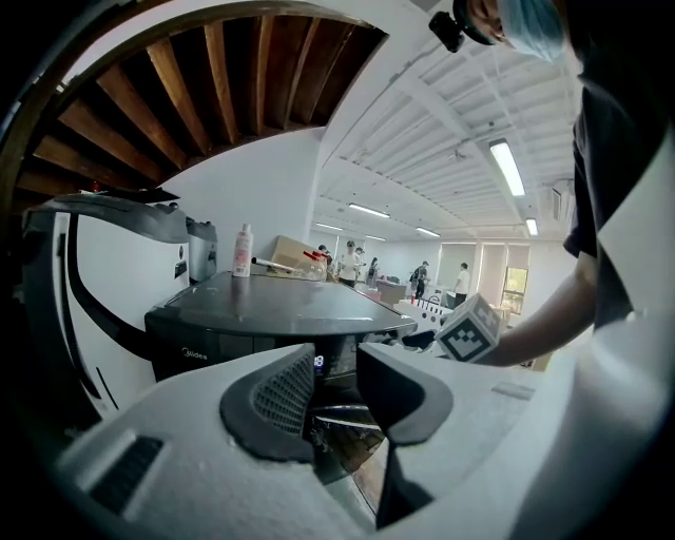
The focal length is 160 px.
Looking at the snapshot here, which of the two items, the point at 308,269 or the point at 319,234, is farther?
the point at 319,234

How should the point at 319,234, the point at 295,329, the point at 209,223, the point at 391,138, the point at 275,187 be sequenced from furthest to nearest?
the point at 319,234 → the point at 391,138 → the point at 275,187 → the point at 209,223 → the point at 295,329

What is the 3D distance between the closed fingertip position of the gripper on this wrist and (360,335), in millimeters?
210

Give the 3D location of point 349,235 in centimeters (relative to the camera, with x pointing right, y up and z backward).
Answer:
(37.4, 104.2, -527.5)

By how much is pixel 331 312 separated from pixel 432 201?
3.978 meters

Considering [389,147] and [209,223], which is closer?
[209,223]

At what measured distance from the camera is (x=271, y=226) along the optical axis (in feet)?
5.118

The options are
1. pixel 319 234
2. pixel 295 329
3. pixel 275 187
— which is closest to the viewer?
pixel 295 329

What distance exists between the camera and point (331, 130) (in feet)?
4.819

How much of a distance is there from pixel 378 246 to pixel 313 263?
15.159ft

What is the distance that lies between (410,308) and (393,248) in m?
2.760

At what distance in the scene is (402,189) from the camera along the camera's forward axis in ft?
9.770

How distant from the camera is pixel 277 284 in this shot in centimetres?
60.7

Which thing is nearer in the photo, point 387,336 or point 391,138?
point 387,336

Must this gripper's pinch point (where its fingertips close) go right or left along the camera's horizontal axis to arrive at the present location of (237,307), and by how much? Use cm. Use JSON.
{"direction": "left", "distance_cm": 22.3}

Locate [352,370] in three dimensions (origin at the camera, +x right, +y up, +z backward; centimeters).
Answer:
(3.0, -21.5, -29.4)

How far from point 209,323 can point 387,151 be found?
2.705 meters

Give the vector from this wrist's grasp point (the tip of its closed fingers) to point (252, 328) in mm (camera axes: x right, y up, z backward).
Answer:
(-148, -48, -123)

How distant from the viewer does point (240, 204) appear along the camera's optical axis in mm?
1372

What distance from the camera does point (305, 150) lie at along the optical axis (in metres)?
1.574

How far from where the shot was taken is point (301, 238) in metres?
1.737

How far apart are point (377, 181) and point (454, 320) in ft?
10.808

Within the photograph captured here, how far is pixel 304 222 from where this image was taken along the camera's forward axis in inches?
68.15

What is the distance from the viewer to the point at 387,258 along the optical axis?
17.118 feet

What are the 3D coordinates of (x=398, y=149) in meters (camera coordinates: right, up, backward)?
(0.854, 1.687, -1.906)

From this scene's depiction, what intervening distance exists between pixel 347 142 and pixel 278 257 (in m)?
1.915

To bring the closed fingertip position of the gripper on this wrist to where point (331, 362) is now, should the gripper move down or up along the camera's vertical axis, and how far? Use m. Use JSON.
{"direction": "down", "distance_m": 0.126}
